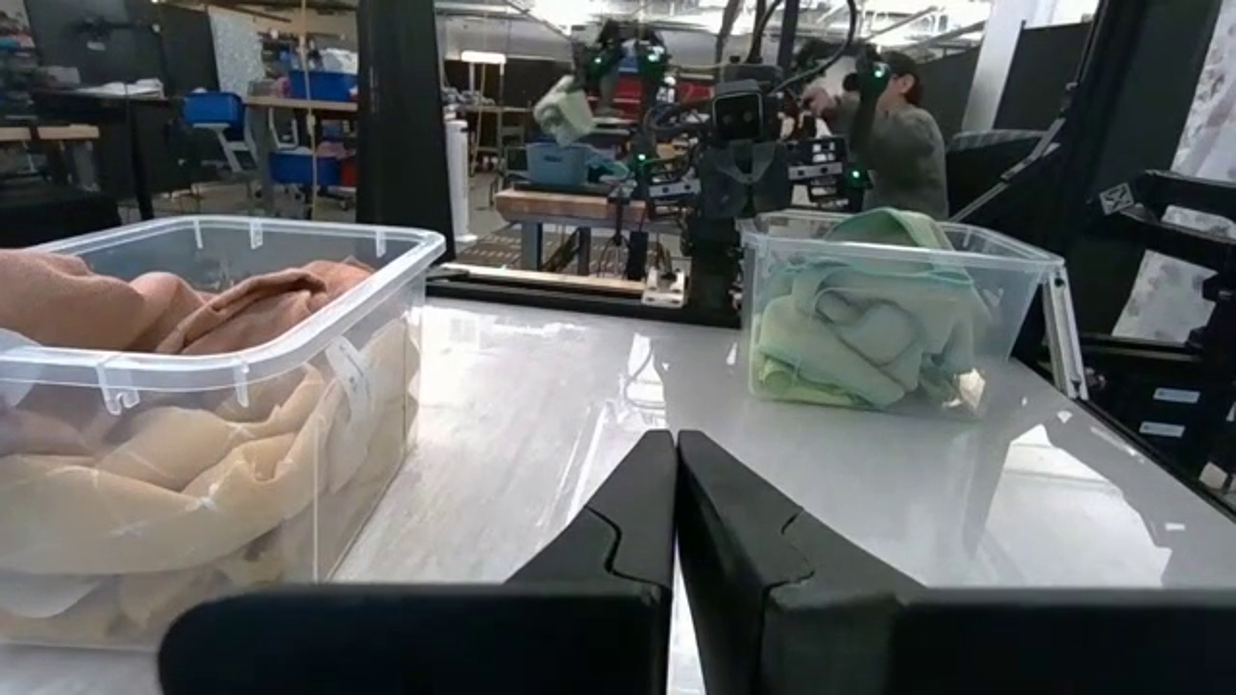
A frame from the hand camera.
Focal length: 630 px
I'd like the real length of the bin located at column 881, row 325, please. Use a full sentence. Based on the photo, the length of the bin located at column 881, row 325 is estimated at 10 inches.
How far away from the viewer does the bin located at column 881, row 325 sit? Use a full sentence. Along the camera's viewing axis, the bin located at column 881, row 325 is 21 inches out.
